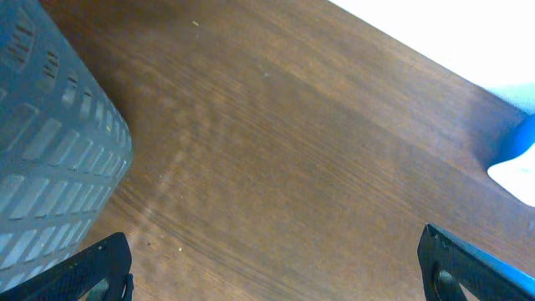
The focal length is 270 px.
What's the lateral misalignment of the grey slatted basket @ (65, 141) relative to the jaws?
[1] right 0.134 meters
[2] left 0.134 meters
2
How much approach distance remains between the fingertips and the grey slatted basket @ (65, 141)?
[1] 0.093 meters
[2] 0.054 meters
1
